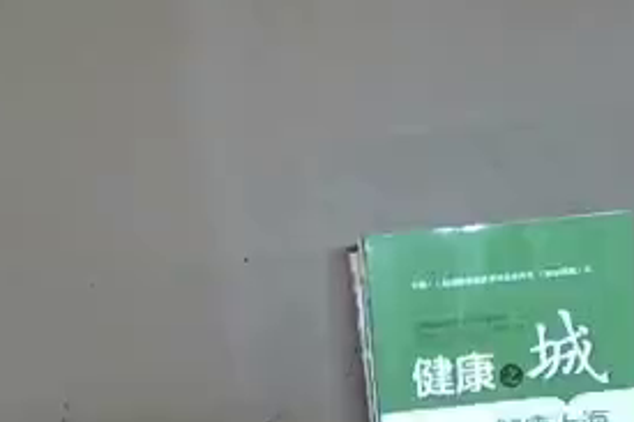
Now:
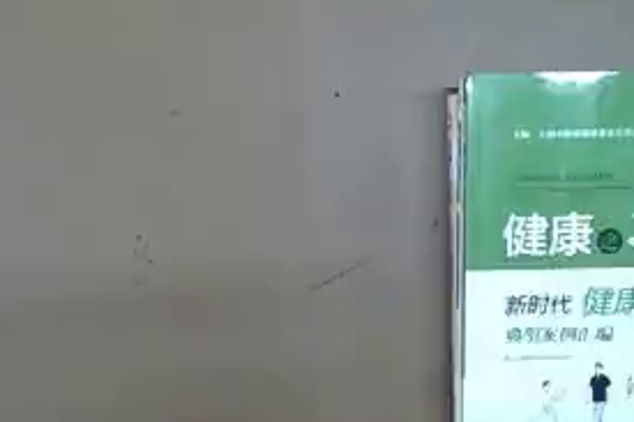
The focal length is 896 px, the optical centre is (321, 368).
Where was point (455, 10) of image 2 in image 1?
[348, 177]
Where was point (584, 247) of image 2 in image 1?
[488, 383]
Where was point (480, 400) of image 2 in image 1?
out of view
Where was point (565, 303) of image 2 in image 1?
out of view
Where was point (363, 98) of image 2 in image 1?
[270, 261]
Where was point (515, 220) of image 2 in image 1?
[422, 363]
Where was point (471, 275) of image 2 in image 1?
[386, 417]
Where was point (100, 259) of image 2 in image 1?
out of view
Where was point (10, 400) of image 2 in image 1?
out of view
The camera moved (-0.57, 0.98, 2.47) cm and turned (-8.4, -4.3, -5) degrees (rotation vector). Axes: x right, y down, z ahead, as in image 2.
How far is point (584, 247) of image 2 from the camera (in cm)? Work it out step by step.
Same point in image 1: (488, 383)
Lens distortion: small
With the camera's turn undone = (488, 383) rotated by (8.4, 4.3, 5) degrees = (564, 268)
Parallax in y = 268 - 247 = 21 px
Pixels from centre = 268 - 368 = -100 px
Depth = (focal length × move down - pixels from centre × move ahead) / parallax = (896 × 0.98 - (-100) × 2.47) / 21 = (878.08 - (-247)) / 21 = 1125.08 / 21 = 53.6 cm
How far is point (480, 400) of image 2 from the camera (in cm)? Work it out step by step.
Same point in image 1: out of view, so can't triangulate
Depth ≈ 54.9 cm
